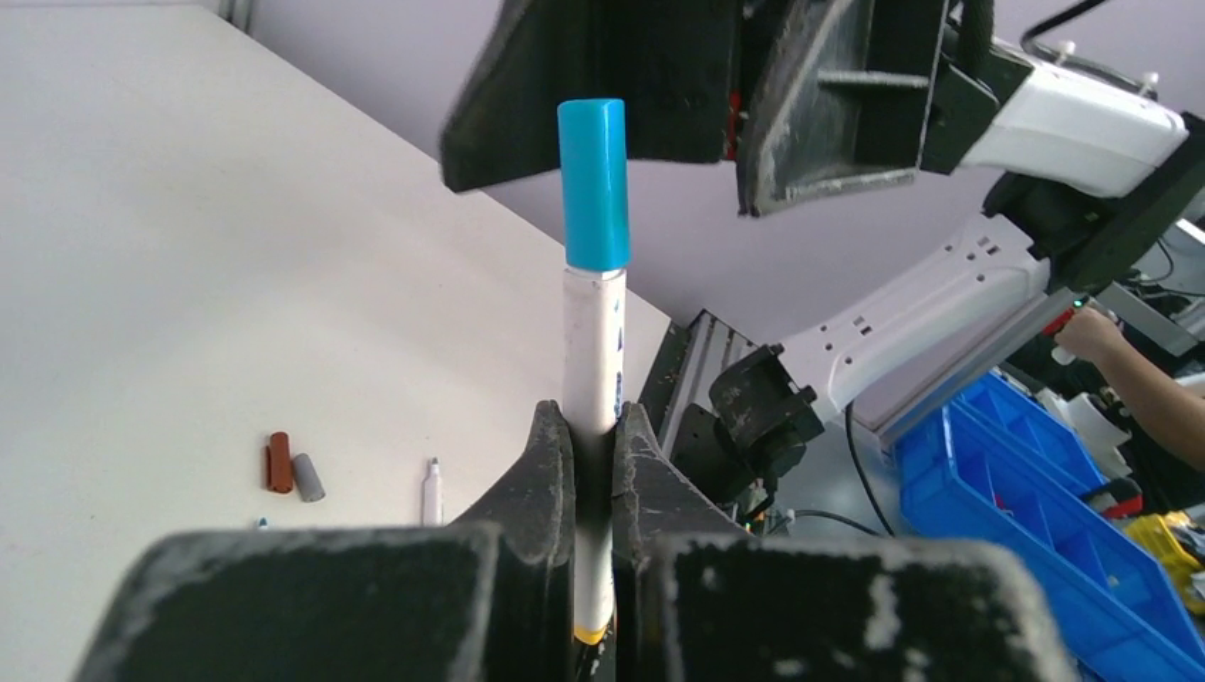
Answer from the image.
**Set the gripper width for the blue cap: how wide is it? Reply in plain English.**
A grasp on the blue cap requires a jaw opening of about 11 millimetres.

**Tell me: the white pen seen at [432, 483] or the blue cap, which is nearer the camera? Reply in plain English.**
Comparing the white pen seen at [432, 483] and the blue cap, the smaller distance from the camera belongs to the blue cap.

**How long is the blue cap at its longest point? Reply in plain English.**
The overall length of the blue cap works out to 29 millimetres.

**Can you measure the white pen seen at [432, 483] to the blue cap seen at [591, 134]? Reply in plain English.**
The distance from the white pen seen at [432, 483] to the blue cap seen at [591, 134] is 369 millimetres.

